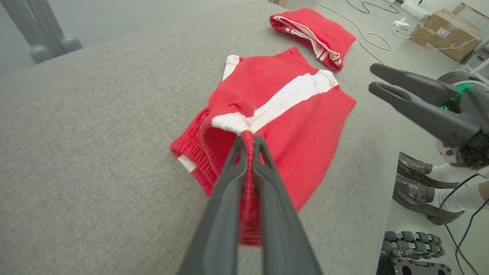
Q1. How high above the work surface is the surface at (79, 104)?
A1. approximately 0 millimeters

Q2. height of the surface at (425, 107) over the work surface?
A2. approximately 108 millimeters

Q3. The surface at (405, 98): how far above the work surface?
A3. approximately 105 millimeters

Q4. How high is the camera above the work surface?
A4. approximately 175 millimeters

